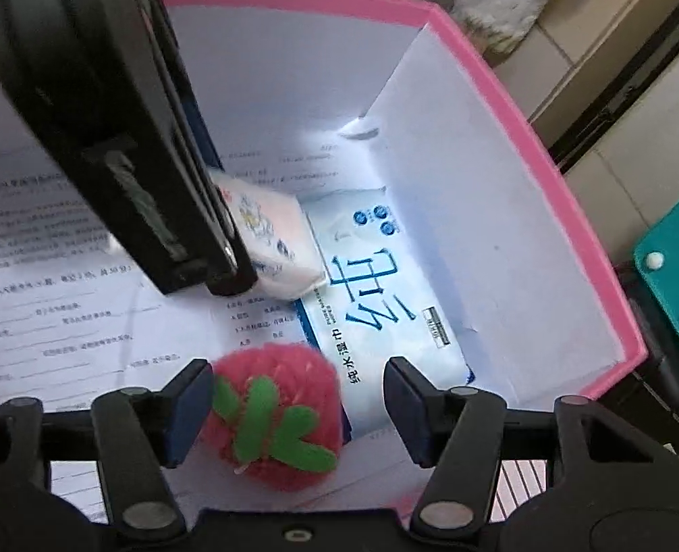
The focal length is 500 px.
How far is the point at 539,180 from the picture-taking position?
0.21 m

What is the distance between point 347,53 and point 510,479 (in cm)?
25.3

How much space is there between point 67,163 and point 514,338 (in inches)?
8.70

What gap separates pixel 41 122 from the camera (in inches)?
2.47

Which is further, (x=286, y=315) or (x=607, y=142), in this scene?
(x=607, y=142)

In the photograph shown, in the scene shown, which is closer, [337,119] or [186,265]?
[186,265]

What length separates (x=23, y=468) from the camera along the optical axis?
0.06m

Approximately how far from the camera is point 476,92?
0.772 feet

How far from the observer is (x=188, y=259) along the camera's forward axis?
105 millimetres

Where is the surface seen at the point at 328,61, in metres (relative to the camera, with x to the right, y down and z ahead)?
(-0.005, -0.115, 0.255)

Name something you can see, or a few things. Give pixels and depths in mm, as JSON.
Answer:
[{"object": "printed paper", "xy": [35, 277], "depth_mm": 202}, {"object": "plush strawberry", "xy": [277, 414], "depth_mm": 186}]

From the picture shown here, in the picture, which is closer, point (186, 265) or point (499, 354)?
point (186, 265)

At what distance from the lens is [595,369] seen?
0.20 metres

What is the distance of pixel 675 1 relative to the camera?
736mm

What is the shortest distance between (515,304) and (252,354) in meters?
0.13

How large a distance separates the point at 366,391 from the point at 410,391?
4.94 inches

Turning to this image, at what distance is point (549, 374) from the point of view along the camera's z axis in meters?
0.22

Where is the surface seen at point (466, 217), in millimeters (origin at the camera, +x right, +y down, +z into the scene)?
(67, -30, 258)
